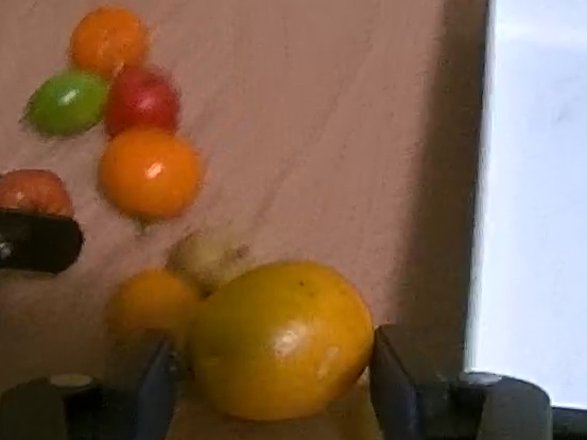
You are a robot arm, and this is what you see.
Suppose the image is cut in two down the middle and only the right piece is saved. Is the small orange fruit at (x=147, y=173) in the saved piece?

no

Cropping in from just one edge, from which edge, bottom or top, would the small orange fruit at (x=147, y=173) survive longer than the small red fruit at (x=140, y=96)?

top

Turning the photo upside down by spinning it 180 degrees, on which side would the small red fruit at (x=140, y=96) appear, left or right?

right

